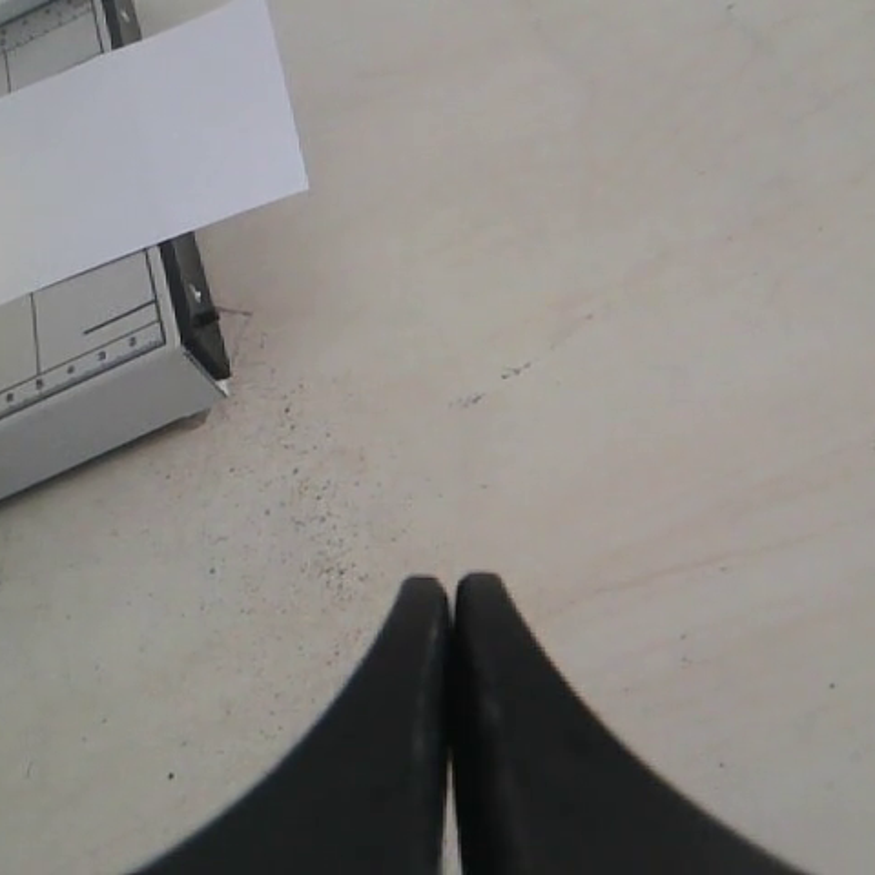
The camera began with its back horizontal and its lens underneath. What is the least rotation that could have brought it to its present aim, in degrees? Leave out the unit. 32
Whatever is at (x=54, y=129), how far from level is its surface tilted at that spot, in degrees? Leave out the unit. 0
